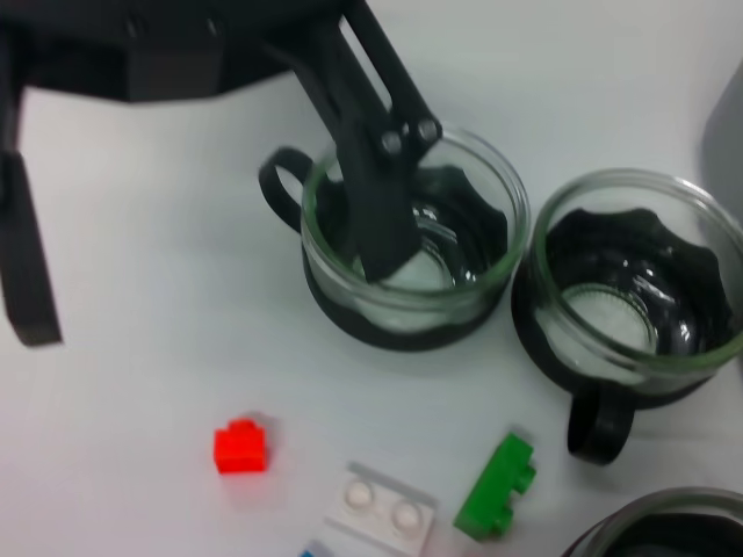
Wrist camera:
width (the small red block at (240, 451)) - 1.6 centimetres.
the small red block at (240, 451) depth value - 21.7 centimetres.
